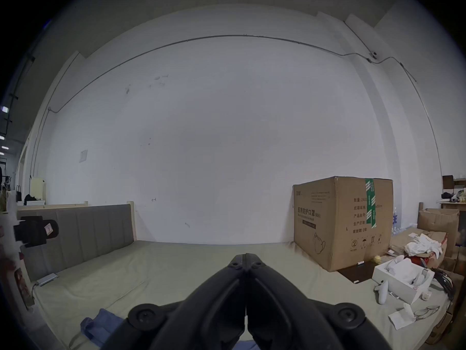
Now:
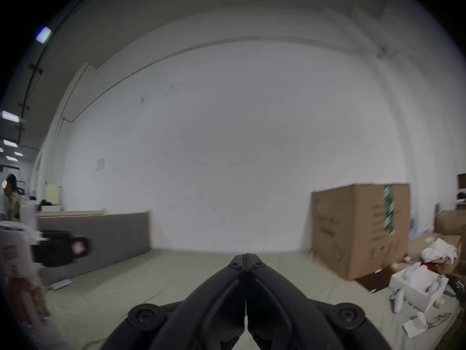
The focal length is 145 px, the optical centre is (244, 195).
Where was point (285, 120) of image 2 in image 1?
[270, 113]
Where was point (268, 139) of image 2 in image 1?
[252, 132]
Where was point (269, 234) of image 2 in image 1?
[251, 226]
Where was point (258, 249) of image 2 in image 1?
[241, 241]
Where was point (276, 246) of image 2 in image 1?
[258, 238]
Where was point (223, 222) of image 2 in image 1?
[205, 214]
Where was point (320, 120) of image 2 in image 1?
[305, 116]
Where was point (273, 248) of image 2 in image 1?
[255, 240]
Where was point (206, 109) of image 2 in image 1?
[191, 101]
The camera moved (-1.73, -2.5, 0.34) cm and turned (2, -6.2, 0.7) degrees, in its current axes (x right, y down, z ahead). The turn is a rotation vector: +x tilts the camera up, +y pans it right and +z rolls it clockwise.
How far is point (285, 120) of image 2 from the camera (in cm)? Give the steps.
In image 1: (270, 113)
Lens distortion: too large to triangulate
Estimated depth ≈ 119.6 cm
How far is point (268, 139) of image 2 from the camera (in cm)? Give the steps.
In image 1: (252, 132)
Lens distortion: small
Without the rotation = (252, 132) rotated by (-2, 6.2, -0.7) degrees = (267, 137)
Disparity in y = 137 - 139 = -2 px, too small to triangulate
Estimated depth ≈ 120.6 cm
